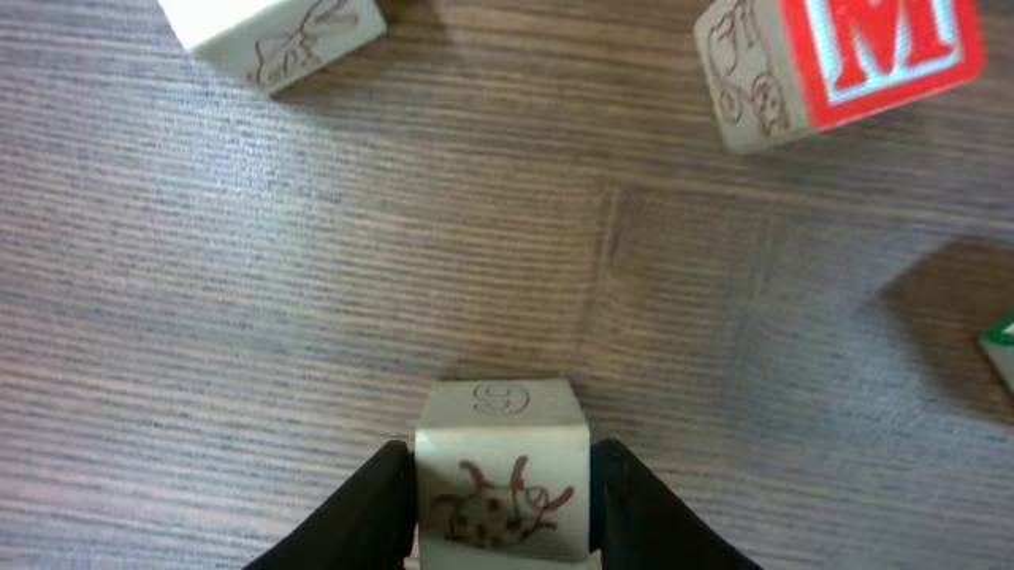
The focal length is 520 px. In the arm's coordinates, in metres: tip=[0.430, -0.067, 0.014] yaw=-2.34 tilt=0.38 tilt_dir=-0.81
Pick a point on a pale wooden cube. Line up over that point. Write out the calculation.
Pale wooden cube: pixel (501, 434)
Spot straight below the gripper: (503, 468)
Offset right in the picture ≈ -0.001 m
Offset up in the picture ≈ 0.009 m
Picture right, in the arm's axes = (cos(yaw), sin(yaw)) = (cos(-2.34), sin(-2.34)) = (-0.696, -0.718)
Picture up, in the arm's axes = (-sin(yaw), cos(yaw)) = (0.718, -0.696)
Move = offset right · picture right + offset up · picture up = -0.001 · (-0.696, -0.718) + 0.009 · (0.718, -0.696) = (0.007, -0.006) m
Target = tip + move = (0.430, -0.067) + (0.007, -0.006) = (0.437, -0.073) m
Length of the move = √(0.007² + (-0.006)²) = 0.009 m
Lined up before the move (within 0.02 m)? 0.009 < 0.02, so yes
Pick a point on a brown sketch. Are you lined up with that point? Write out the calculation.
Brown sketch: pixel (737, 46)
Spot straight below the gripper: (503, 468)
Offset right in the picture ≈ 0.043 m
Offset up in the picture ≈ 0.079 m
Picture right, in the arm's axes = (cos(yaw), sin(yaw)) = (cos(-2.34), sin(-2.34)) = (-0.696, -0.718)
Picture up, in the arm's axes = (-sin(yaw), cos(yaw)) = (0.718, -0.696)
Move = offset right · picture right + offset up · picture up = 0.043 · (-0.696, -0.718) + 0.079 · (0.718, -0.696) = (0.027, -0.086) m
Target = tip + move = (0.430, -0.067) + (0.027, -0.086) = (0.457, -0.153) m
Length of the move = √(0.027² + (-0.086)²) = 0.090 m
Lined up (within 0.02 m)? 0.090 ≥ 0.02, so no
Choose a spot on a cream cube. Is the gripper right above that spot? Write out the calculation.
Cream cube: pixel (270, 40)
Spot straight below the gripper: (503, 468)
Offset right in the picture ≈ -0.042 m
Offset up in the picture ≈ 0.076 m
Picture right, in the arm's axes = (cos(yaw), sin(yaw)) = (cos(-2.34), sin(-2.34)) = (-0.696, -0.718)
Picture up, in the arm's axes = (-sin(yaw), cos(yaw)) = (0.718, -0.696)
Move = offset right · picture right + offset up · picture up = -0.042 · (-0.696, -0.718) + 0.076 · (0.718, -0.696) = (0.084, -0.023) m
Target = tip + move = (0.430, -0.067) + (0.084, -0.023) = (0.514, -0.090) m
Length of the move = √(0.084² + (-0.023)²) = 0.087 m
Lined up (within 0.02 m)? 0.087 ≥ 0.02, so no
